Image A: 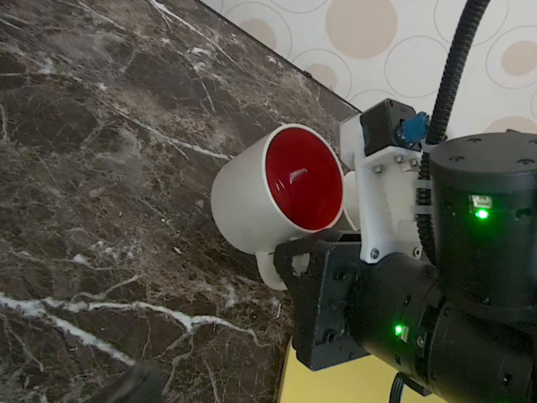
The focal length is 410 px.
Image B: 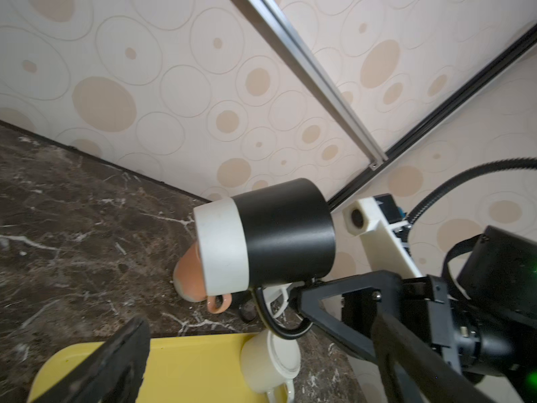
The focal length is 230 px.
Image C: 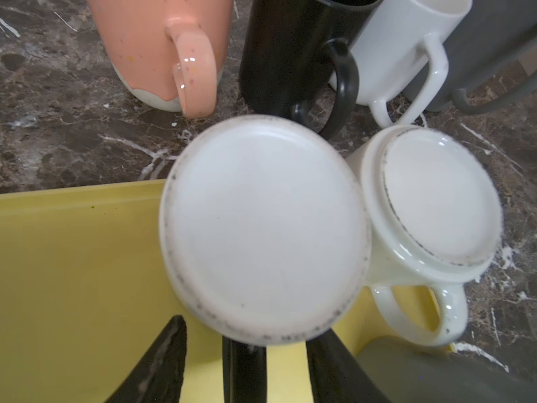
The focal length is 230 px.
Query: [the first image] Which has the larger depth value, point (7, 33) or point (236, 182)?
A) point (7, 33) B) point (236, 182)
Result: A
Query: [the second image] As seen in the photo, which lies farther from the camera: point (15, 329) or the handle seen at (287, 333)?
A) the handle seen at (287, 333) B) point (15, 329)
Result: B
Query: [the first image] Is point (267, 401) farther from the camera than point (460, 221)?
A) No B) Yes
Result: B
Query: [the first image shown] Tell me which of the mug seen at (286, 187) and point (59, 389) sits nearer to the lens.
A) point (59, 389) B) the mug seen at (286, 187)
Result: A
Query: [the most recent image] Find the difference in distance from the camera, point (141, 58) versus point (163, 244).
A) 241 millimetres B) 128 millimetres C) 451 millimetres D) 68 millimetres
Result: D
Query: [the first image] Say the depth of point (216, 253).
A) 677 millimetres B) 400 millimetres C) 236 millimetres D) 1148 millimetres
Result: B
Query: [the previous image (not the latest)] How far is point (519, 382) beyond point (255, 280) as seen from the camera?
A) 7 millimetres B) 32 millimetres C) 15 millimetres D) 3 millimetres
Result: B
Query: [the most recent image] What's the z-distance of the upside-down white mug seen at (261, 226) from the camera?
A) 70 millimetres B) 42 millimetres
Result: A
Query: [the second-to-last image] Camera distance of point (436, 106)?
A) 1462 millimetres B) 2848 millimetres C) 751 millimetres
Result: C
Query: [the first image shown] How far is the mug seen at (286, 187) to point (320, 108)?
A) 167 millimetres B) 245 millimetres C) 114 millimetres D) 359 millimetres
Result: B
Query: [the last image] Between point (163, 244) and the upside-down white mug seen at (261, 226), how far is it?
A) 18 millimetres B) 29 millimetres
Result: B
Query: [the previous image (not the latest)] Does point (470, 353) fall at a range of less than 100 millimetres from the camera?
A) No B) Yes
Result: A
